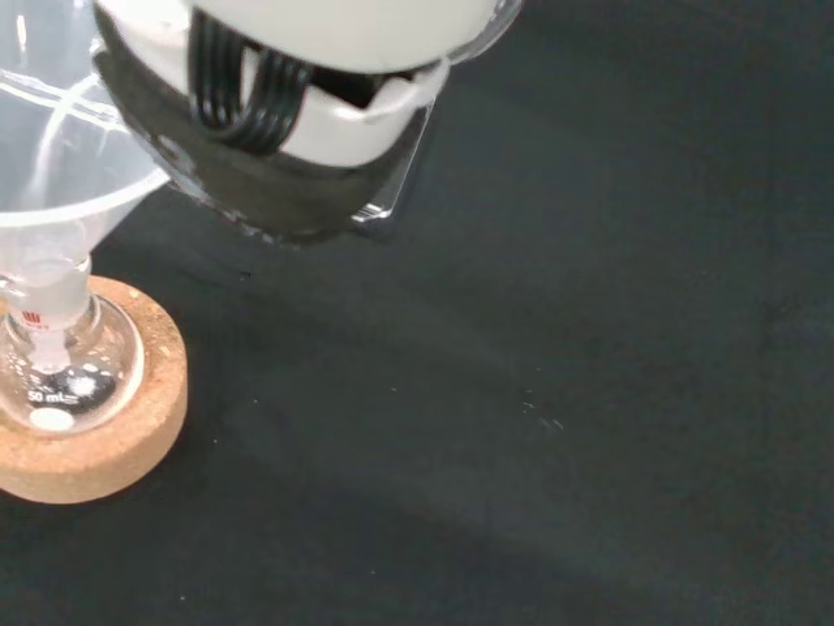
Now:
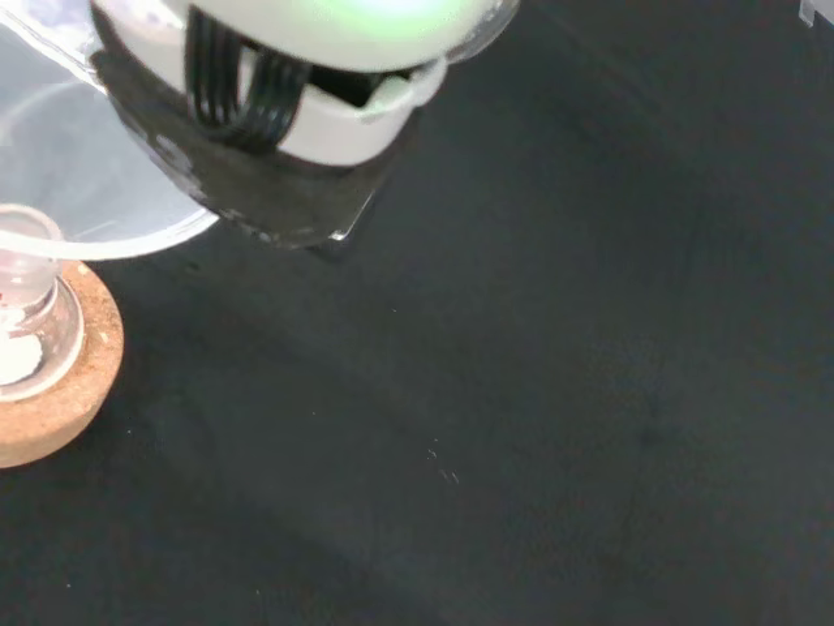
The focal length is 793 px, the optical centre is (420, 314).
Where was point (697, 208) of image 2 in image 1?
[767, 101]
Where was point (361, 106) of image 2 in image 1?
moved
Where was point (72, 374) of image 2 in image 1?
[141, 392]
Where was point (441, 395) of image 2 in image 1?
[524, 347]
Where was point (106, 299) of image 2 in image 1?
[160, 315]
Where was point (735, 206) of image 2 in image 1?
[810, 90]
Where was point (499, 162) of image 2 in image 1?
[536, 107]
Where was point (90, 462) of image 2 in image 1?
[182, 477]
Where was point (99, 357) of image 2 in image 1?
[164, 371]
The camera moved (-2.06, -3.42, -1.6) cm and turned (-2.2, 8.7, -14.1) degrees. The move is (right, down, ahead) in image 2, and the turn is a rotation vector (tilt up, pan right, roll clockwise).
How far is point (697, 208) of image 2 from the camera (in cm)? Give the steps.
Same point in image 1: (767, 101)
Lens distortion: small
Corrected for the turn = (767, 101) rotated by (2.2, -8.7, 14.1) degrees = (677, 154)
Disparity in y = 154 - 208 = -54 px
Pixels from centre = 154 - 314 = -160 px
Depth = (focal length * move down - pixels from centre * move ahead) / disparity = (793 * (-3.42) - (-160) * (-1.6)) / (-54) = (-2712.06 - 256) / (-54) = -2968.06 / (-54) = 55.0 cm
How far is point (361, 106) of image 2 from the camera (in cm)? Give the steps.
Same point in image 1: it moved, so can't triangulate
Depth ≈ 11.5 cm
